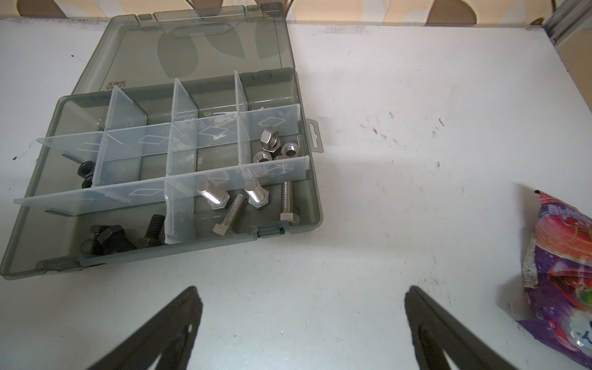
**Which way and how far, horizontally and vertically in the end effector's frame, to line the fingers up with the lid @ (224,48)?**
left 135 millimetres, up 122 millimetres

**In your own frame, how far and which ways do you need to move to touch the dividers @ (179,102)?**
left 149 millimetres, up 57 millimetres, forward 203 millimetres

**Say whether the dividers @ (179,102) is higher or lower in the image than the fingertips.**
higher

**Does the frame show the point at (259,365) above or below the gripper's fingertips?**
below

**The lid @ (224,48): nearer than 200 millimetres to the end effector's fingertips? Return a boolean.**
false

